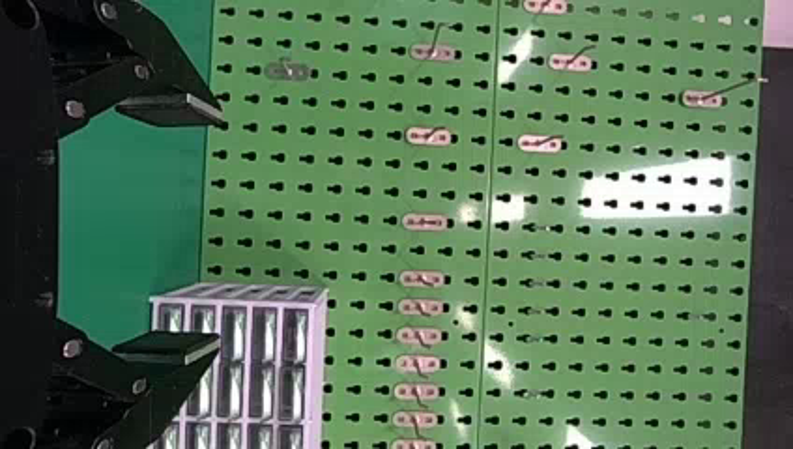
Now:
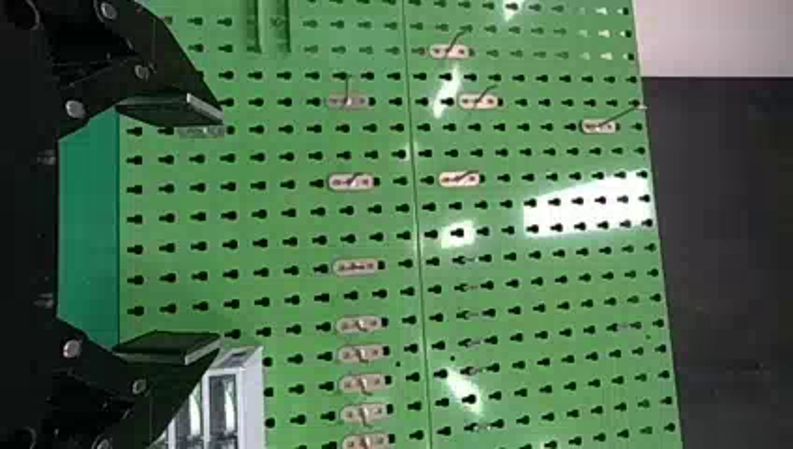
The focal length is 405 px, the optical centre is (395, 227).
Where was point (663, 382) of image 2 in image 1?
[730, 379]
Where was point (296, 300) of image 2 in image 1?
[363, 248]
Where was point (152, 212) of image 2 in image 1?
[235, 149]
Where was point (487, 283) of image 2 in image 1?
[555, 254]
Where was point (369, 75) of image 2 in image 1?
[457, 26]
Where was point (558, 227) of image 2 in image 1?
[639, 204]
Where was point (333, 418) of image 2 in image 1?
[388, 364]
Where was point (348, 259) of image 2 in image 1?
[418, 213]
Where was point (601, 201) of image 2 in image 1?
[691, 181]
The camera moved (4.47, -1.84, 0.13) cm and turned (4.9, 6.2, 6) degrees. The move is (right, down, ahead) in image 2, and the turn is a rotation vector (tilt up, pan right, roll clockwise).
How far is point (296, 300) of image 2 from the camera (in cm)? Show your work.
Same point in image 1: (363, 248)
Lens distortion: small
With the camera's turn undone = (363, 248) rotated by (-4.9, -6.2, -6) degrees = (322, 289)
Shift in x = 322 − 296 = 26 px
Pixels from centre = 322 − 395 = -73 px
Depth = (focal length × move right − pixels from centre × move ahead) / shift = (405 × 4.47 − (-73) × 0.13) / 26 = (1810.35 − (-9.49)) / 26 = 1819.84 / 26 = 70.0 cm
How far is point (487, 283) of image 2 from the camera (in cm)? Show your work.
Same point in image 1: (555, 254)
Lens distortion: small
With the camera's turn undone = (555, 254) rotated by (-4.9, -6.2, -6) degrees = (511, 273)
Shift in x = 511 − 487 = 24 px
Pixels from centre = 511 − 395 = 116 px
Depth = (focal length × move right − pixels from centre × move ahead) / shift = (405 × 4.47 − 116 × 0.13) / 24 = (1810.35 − 15.08) / 24 = 1795.27 / 24 = 74.8 cm
